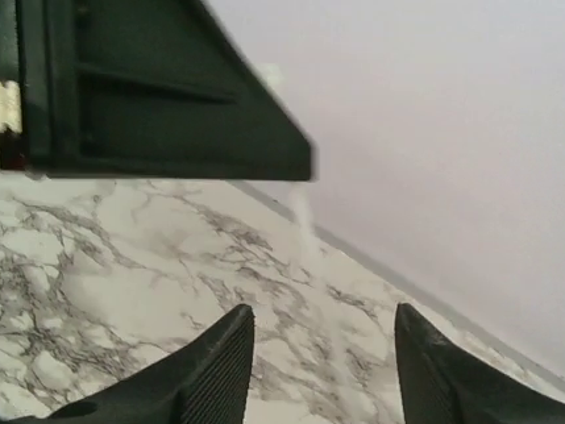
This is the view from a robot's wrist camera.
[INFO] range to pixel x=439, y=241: 0.617 m
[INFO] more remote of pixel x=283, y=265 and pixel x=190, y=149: pixel x=283, y=265
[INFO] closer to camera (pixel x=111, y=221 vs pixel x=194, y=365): pixel x=194, y=365
